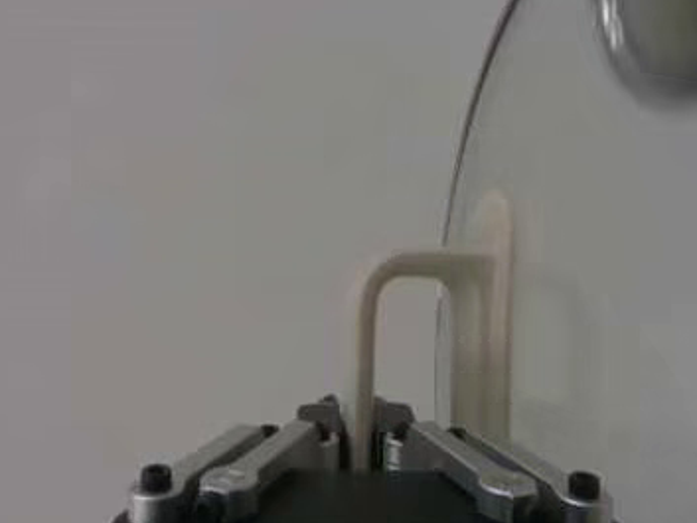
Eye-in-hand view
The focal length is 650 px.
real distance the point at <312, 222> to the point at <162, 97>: 7 inches
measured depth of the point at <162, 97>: 22 inches
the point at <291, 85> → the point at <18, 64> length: 9 inches
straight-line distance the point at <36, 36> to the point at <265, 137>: 9 inches
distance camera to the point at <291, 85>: 22 inches
